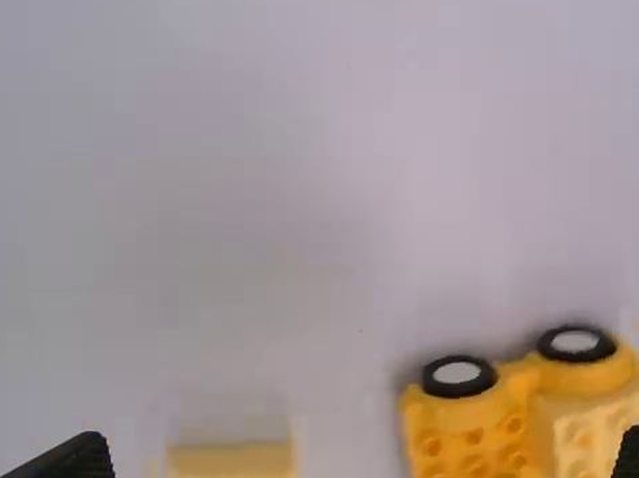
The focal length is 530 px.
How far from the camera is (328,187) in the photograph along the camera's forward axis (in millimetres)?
187

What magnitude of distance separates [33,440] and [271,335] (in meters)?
0.093

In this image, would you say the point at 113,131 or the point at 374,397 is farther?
the point at 374,397

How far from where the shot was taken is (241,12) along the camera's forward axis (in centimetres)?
17.6

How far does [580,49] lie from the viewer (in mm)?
187

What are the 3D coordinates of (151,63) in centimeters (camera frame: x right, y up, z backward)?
(-5.3, 5.6, -17.6)

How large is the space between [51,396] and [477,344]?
15.8 centimetres

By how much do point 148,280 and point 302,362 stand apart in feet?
0.204

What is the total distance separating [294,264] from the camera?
0.625ft

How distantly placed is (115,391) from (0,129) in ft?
0.310

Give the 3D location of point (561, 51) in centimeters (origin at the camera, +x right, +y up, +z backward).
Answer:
(8.7, 6.8, -18.6)

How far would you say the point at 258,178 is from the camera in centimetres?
18.5

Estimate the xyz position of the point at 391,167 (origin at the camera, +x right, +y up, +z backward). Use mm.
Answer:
(26, 25, -188)

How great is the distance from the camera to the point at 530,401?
0.182 m

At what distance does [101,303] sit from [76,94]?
2.72 inches

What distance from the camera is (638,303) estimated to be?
205mm

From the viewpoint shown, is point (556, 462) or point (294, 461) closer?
point (556, 462)

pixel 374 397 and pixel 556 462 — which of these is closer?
pixel 556 462

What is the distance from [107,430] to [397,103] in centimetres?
15.7

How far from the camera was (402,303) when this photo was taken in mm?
196

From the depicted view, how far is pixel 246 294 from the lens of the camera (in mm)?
191
